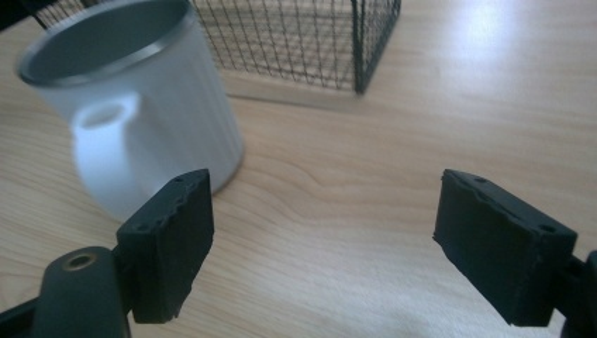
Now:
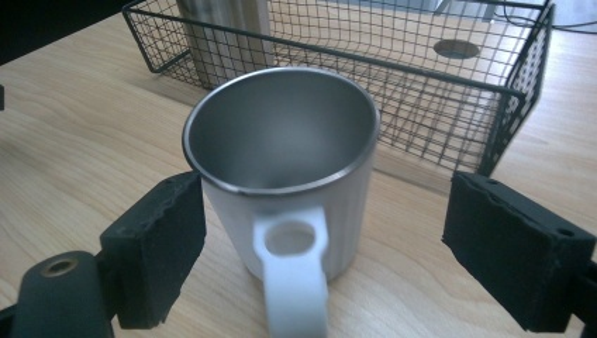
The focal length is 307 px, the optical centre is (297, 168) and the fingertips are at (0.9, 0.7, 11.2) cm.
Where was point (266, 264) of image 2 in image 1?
[78, 138]
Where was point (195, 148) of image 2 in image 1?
[34, 69]
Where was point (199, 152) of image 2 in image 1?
[37, 71]
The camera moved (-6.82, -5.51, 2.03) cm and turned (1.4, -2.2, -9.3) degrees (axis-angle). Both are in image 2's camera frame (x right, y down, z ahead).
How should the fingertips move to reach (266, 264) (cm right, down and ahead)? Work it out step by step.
In image 1: (78, 138)
Lens distortion: small
Without the rotation = (78, 138) rotated by (-1.4, 2.2, 9.3) degrees = (103, 113)
Disparity in x = 103 - 266 = -163 px
Pixels from centre = 103 - 297 = -194 px
Depth = (focal length · move right - pixels from centre · move ahead) / disparity = (307 · (-6.82) - (-194) · 2.03) / (-163) = (-2093.74 - (-393.82)) / (-163) = -1699.92 / (-163) = 10.4 cm
Right of the camera = (x - centre x) · depth / focal length = (266 - 297) · 10.4 / 307 = -1.1 cm
Down from the camera = (y - centre y) · depth / focal length = (264 - 168) · 10.4 / 307 = 3.3 cm
Offset = (right, down, depth) - fingertips = (-1.1, 3.3, 10.4) - (0.9, 0.7, 11.2) = (-2.0, 2.6, -0.8) cm
Is that point where the fingertips would close? no
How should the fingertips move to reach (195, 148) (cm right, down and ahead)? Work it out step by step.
In image 1: (34, 69)
Lens distortion: small
Without the rotation = (34, 69) rotated by (-1.4, 2.2, 9.3) degrees = (74, 41)
Disparity in x = 74 - 195 = -121 px
Pixels from centre = 74 - 297 = -223 px
Depth = (focal length · move right - pixels from centre · move ahead) / disparity = (307 · (-6.82) - (-223) · 2.03) / (-121) = (-2093.74 - (-452.69)) / (-121) = -1641.05 / (-121) = 13.6 cm
Right of the camera = (x - centre x) · depth / focal length = (195 - 297) · 13.6 / 307 = -4.5 cm
Down from the camera = (y - centre y) · depth / focal length = (148 - 168) · 13.6 / 307 = -0.9 cm
Offset = (right, down, depth) - fingertips = (-4.5, -0.9, 13.6) - (0.9, 0.7, 11.2) = (-5.4, -1.6, 2.4) cm
Is that point where the fingertips would close? no
